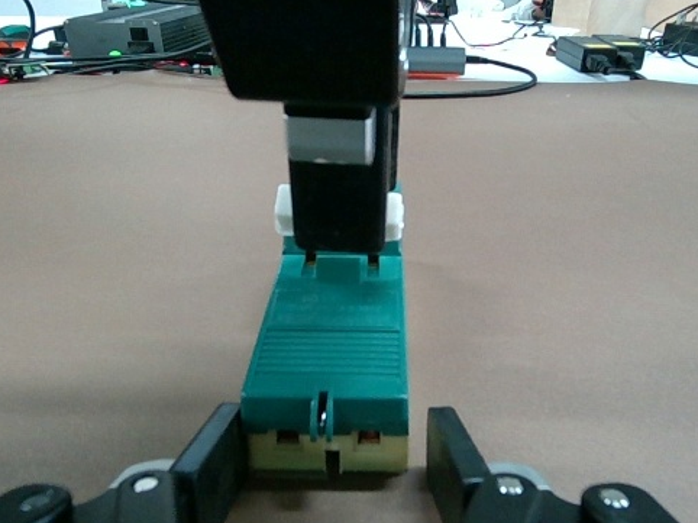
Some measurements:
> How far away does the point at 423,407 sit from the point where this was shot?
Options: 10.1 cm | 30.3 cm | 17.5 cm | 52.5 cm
17.5 cm
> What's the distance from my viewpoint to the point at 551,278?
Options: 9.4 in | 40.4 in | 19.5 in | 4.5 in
9.4 in
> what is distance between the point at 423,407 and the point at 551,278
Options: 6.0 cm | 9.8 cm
9.8 cm
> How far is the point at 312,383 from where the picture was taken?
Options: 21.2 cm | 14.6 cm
14.6 cm
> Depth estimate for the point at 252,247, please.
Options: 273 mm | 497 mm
273 mm
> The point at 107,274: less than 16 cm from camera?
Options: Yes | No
No
